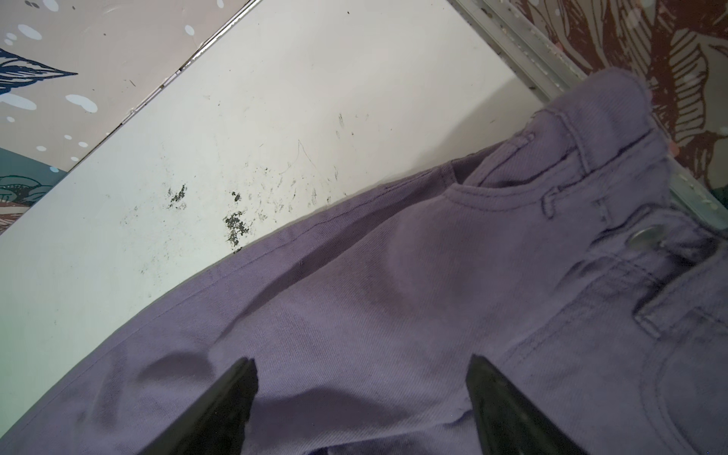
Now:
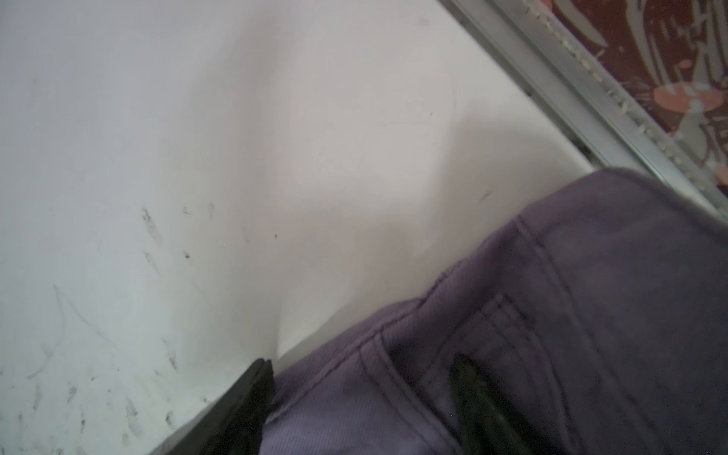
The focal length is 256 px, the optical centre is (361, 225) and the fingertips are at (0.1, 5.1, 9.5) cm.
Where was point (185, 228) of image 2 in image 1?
[354, 123]
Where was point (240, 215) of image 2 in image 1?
[378, 120]
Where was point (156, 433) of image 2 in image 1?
[321, 204]
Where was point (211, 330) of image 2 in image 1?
[354, 165]
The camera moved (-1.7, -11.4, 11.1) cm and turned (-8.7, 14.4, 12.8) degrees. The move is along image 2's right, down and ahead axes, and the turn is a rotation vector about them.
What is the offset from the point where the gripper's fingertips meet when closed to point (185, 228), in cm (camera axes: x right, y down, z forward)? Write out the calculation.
Match in image 1: (354, 123)
Lens distortion: small, but non-square pixels can throw off triangulation
Depth by eye ≈ 10.1 cm
Right of the camera = (x − centre x) × depth / focal length = (185 − 361) × 10.1 / 256 = -6.9 cm
Down from the camera = (y − centre y) × depth / focal length = (228 − 225) × 10.1 / 256 = 0.1 cm
From the fingertips = (right, down, depth) − fingertips = (-6.9, 0.1, 10.1) − (0.1, 5.1, 9.5) = (-7.0, -5.0, 0.6) cm
Between the fingers? no
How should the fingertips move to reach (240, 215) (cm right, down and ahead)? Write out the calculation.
Match in image 1: (378, 120)
Lens distortion: small, but non-square pixels can throw off triangulation
Depth by eye ≈ 10.0 cm
Right of the camera = (x − centre x) × depth / focal length = (240 − 361) × 10.0 / 256 = -4.7 cm
Down from the camera = (y − centre y) × depth / focal length = (215 − 225) × 10.0 / 256 = -0.4 cm
From the fingertips = (right, down, depth) − fingertips = (-4.7, -0.4, 10.0) − (0.1, 5.1, 9.5) = (-4.8, -5.5, 0.5) cm
Between the fingers? no
